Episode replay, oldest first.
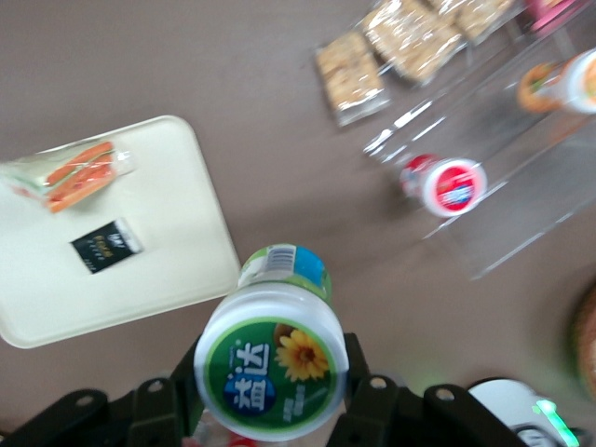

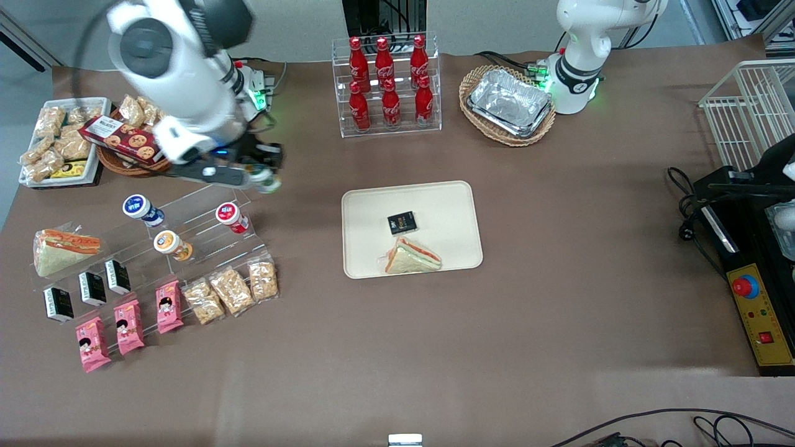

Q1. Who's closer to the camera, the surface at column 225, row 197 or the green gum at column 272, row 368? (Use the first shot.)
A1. green gum at column 272, row 368

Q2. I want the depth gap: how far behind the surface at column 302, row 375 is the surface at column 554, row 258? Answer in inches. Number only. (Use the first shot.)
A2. 16.7

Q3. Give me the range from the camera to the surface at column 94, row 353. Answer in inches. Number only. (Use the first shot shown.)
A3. 22.3

